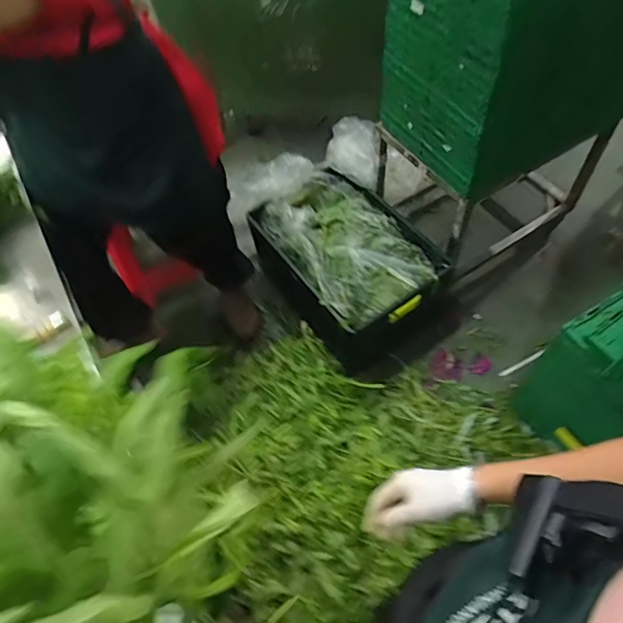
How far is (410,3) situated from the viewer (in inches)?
44.05

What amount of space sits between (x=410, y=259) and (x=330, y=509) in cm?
78.8

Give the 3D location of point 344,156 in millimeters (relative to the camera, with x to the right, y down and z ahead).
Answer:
(110, -509, 1630)

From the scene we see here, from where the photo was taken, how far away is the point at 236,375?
1249 mm

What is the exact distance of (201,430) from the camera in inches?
48.20

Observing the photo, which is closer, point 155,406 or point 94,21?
point 155,406

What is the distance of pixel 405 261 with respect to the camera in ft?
4.998

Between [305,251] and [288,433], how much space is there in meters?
0.595

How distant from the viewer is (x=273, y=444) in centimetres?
111.7

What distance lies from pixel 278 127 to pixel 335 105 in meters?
0.386

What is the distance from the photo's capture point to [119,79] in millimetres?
849

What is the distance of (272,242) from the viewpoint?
1536mm

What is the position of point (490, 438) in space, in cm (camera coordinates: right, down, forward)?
(52.4, 37.3, 144.8)

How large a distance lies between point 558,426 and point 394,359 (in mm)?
526

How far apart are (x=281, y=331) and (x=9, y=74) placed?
1077 millimetres

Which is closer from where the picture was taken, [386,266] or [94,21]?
[94,21]

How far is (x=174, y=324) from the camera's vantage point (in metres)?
1.718

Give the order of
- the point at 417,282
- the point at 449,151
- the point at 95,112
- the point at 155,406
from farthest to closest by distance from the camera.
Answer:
the point at 417,282 → the point at 449,151 → the point at 95,112 → the point at 155,406

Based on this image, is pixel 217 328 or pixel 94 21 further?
pixel 217 328

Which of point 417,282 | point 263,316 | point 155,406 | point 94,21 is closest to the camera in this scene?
point 155,406

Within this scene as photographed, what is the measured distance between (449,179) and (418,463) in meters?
0.785

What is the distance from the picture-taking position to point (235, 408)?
1.166 m

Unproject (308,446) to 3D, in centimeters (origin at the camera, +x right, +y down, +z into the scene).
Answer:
(-0.7, 30.2, 111.1)
